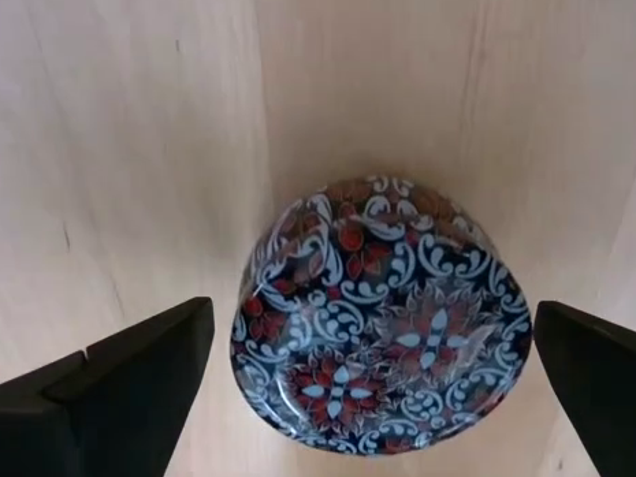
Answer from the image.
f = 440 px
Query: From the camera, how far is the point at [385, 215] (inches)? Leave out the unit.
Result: 3.2
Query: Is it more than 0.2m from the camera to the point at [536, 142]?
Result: no
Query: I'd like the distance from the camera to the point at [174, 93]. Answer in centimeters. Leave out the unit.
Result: 10.2
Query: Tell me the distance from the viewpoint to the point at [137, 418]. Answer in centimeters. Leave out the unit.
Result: 7.5
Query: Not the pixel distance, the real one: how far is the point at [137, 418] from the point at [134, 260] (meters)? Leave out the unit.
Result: 0.056
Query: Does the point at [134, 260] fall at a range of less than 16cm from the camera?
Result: yes
